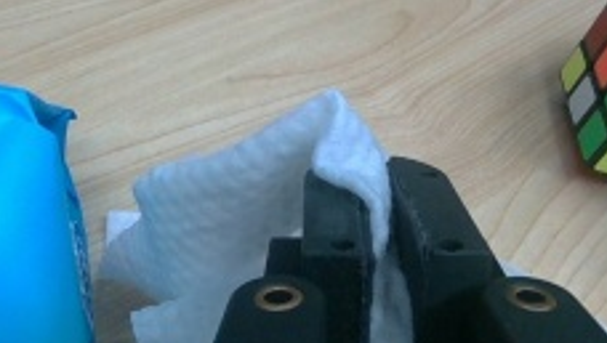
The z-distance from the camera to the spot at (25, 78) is 20.5 cm.
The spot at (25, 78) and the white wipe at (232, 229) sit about 12.8 cm from each other.
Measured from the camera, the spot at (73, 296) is 11.5 cm away.
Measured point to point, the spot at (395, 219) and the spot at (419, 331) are 2.2 cm apart.
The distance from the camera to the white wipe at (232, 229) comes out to 11.8 cm.
